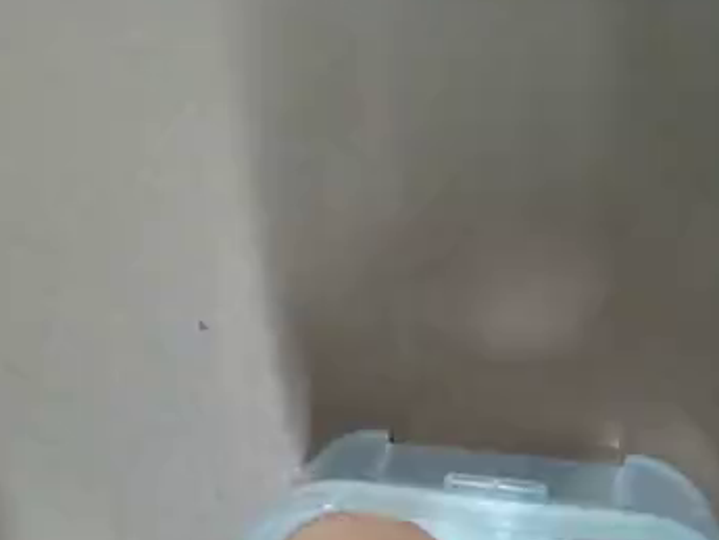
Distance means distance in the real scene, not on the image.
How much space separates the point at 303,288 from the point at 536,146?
0.059 meters

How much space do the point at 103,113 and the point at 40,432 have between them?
81mm

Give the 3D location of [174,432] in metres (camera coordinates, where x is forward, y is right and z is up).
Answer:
(0.197, -0.045, -0.040)

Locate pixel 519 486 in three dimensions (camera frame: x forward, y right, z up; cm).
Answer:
(15.3, 3.1, -4.2)

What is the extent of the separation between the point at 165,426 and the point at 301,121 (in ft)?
0.264

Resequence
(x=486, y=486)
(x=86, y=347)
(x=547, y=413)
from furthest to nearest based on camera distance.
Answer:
(x=86, y=347) → (x=547, y=413) → (x=486, y=486)

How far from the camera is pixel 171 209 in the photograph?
186 mm

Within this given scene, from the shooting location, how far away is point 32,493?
21.0 centimetres

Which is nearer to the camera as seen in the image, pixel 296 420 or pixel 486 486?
pixel 486 486

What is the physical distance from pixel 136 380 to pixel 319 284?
2.09 inches

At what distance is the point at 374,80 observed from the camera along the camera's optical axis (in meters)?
0.170

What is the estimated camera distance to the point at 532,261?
169mm

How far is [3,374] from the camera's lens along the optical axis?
20.5 cm

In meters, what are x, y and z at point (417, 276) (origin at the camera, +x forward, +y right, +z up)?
(0.176, 0.013, -0.002)

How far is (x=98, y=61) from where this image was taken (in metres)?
0.183

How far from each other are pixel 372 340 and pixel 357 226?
26 mm

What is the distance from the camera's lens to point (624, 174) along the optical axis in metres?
0.162

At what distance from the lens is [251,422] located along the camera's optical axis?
19.2cm

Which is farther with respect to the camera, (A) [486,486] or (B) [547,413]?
(B) [547,413]

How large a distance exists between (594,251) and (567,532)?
58 millimetres

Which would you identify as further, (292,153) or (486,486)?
(292,153)

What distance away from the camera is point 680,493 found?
0.160 m

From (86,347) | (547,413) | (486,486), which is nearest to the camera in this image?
(486,486)
